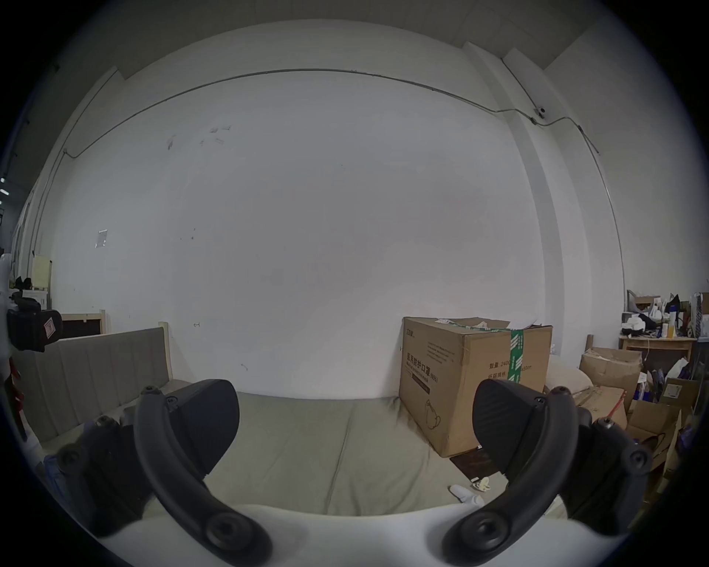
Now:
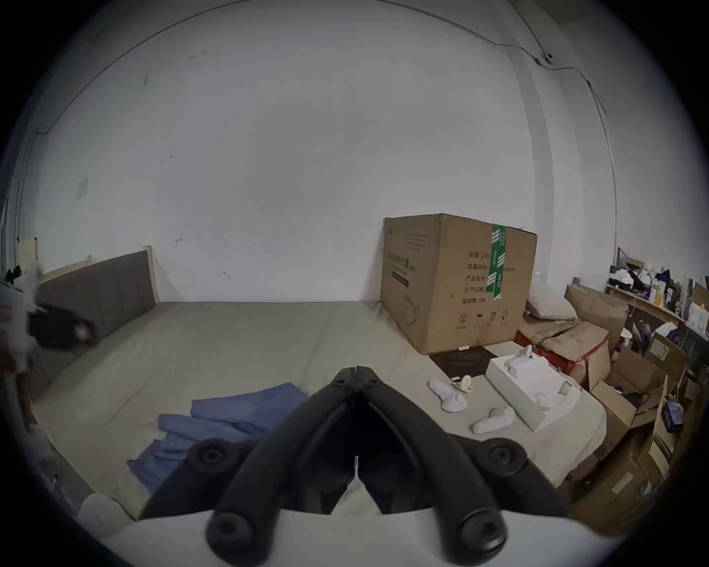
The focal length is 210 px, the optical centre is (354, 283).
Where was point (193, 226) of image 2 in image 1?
[212, 313]
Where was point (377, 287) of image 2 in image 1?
[396, 383]
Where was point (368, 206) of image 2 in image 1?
[387, 307]
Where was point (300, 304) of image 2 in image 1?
[319, 402]
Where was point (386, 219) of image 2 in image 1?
[404, 319]
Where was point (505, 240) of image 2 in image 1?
[522, 342]
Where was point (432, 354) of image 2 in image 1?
[453, 457]
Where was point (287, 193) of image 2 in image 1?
[307, 293]
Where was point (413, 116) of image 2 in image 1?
[428, 208]
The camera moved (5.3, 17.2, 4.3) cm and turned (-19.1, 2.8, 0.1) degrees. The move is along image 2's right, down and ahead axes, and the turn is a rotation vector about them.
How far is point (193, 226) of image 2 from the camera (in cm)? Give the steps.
Same point in image 1: (212, 313)
Lens distortion: too large to triangulate
Depth by eye ≈ 98.4 cm
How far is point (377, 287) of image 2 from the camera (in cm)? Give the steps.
Same point in image 1: (396, 383)
Lens distortion: too large to triangulate
Depth by eye ≈ 128.4 cm
